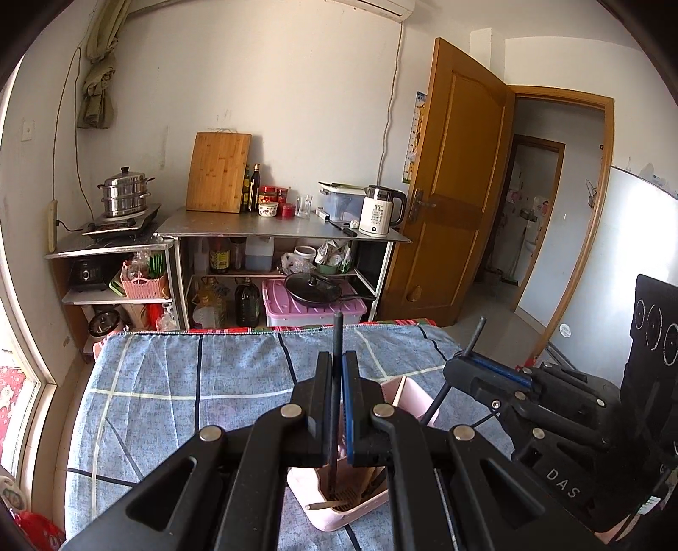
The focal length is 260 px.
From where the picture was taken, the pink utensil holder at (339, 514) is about 15.4 centimetres away.
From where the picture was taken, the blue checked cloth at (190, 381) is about 35.7 centimetres away.
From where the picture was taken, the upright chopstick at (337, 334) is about 13.2 centimetres away.
